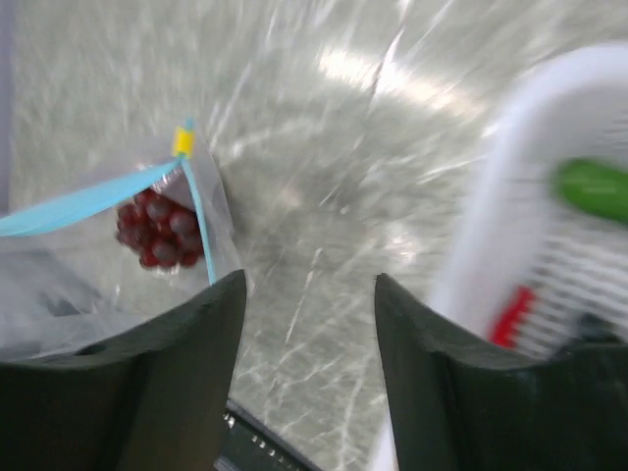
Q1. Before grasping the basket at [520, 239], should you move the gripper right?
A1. Yep

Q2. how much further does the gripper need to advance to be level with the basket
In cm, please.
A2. Around 7.9 cm

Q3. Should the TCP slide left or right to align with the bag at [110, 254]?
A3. Left

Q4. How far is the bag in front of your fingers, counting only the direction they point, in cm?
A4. Around 20.8 cm

